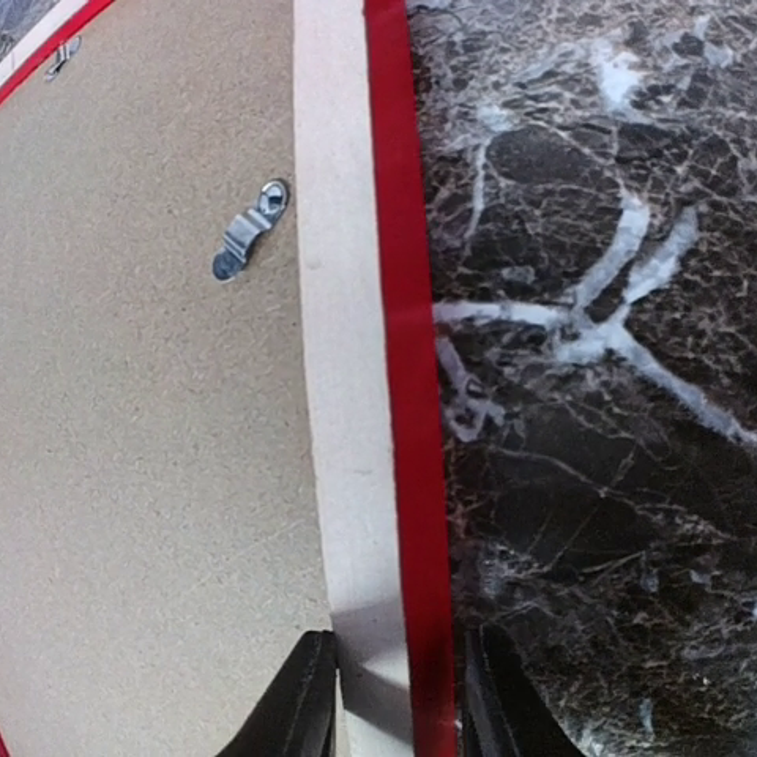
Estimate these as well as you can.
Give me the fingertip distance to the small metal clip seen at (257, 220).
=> 94 millimeters
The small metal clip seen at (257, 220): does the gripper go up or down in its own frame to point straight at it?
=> up
